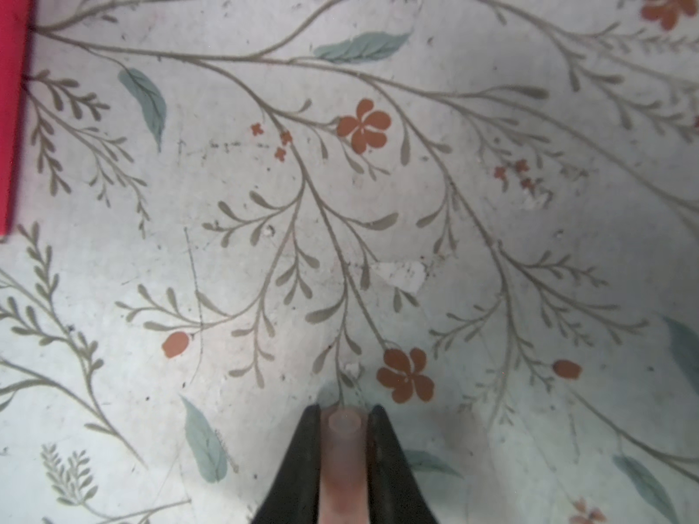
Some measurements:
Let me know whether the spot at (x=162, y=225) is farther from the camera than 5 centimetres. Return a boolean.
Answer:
True
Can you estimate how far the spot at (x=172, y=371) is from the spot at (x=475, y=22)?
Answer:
14.1 centimetres.
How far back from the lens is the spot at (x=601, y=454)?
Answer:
9.2 centimetres.
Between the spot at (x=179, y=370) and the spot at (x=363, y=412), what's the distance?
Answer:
6.4 centimetres.
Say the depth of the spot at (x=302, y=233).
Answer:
9.4 centimetres.
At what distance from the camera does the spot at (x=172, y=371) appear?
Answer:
10.1 centimetres.
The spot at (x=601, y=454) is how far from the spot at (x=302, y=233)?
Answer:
11.2 centimetres.
